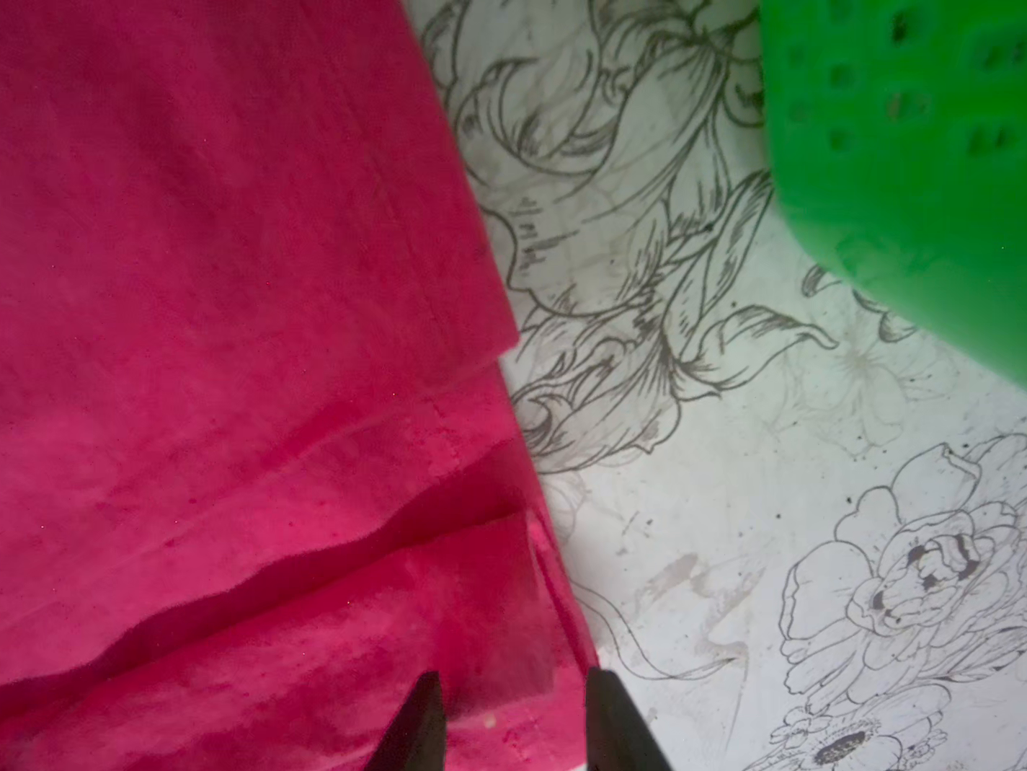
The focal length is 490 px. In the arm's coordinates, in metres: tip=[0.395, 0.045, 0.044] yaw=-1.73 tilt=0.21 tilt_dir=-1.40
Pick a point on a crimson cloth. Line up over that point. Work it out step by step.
Crimson cloth: at (192, 509)
Going straight down, the gripper lands at: (514, 662)
Error right in the image ≈ -0.063 m
Error up in the image ≈ 0.031 m
Image right, in the arm's axes = (cos(yaw), sin(yaw)) = (cos(-1.73), sin(-1.73)) = (-0.159, -0.987)
Image up, in the arm's axes = (-sin(yaw), cos(yaw)) = (0.987, -0.159)
Move = error right × image right + error up × image up = -0.063 × (-0.159, -0.987) + 0.031 × (0.987, -0.159) = (0.041, 0.057) m
New position = tip + move = (0.395, 0.045) + (0.041, 0.057) = (0.436, 0.102) m
Distance to move = √(0.041² + 0.057²) = 0.070 m
Lined up before moving (within 0.02 m)? 0.070 ≥ 0.02, so no
